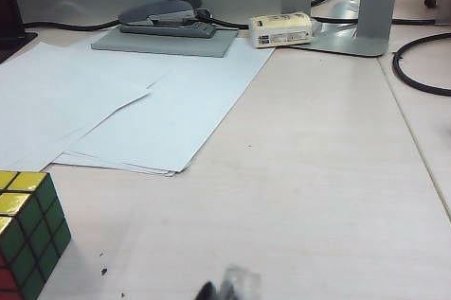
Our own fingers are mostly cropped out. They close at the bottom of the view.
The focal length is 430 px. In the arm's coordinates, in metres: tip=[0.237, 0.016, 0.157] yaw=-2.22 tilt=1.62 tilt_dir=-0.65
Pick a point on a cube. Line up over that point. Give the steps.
Cube: pixel (9, 229)
Where the gripper would land: below the picture
Error right in the picture ≈ -0.126 m
Error up in the picture ≈ 0.103 m
Picture right, in the arm's axes = (cos(yaw), sin(yaw)) = (cos(-2.22), sin(-2.22)) = (-0.605, -0.797)
Picture up, in the arm's axes = (-sin(yaw), cos(yaw)) = (0.797, -0.605)
Move = error right × picture right + error up × picture up = -0.126 × (-0.605, -0.797) + 0.103 × (0.797, -0.605) = (0.158, 0.038) m
Goal = tip + move = (0.237, 0.016) + (0.158, 0.038) = (0.395, 0.054) m
Distance to move = √(0.158² + 0.038²) = 0.163 m
Already lined up (within 0.02 m)? 0.163 ≥ 0.02, so no
